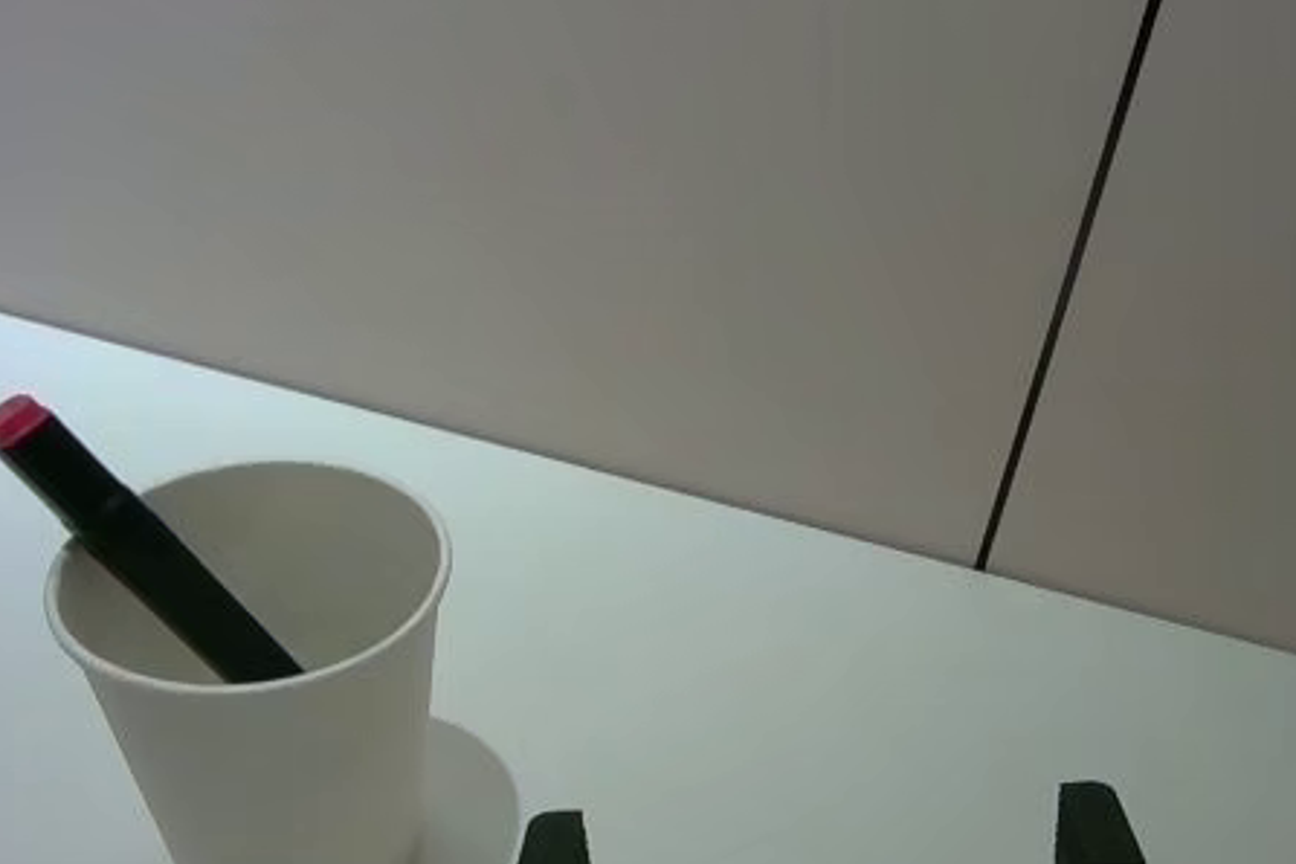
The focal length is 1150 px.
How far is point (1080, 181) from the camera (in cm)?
40.1
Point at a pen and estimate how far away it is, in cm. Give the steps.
Position in the image: (152, 561)
Opposite edges: (111, 575), (164, 522)
Size in the image = √((164 - 111)² + (575 - 522)²) = 75 px
Physical size ≈ 1.7 cm
Depth = focal length · physical size / size in the image = 1150 · 1.7 / 75 = 26.1 cm
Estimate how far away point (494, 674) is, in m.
0.416
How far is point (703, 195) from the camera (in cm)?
44.0
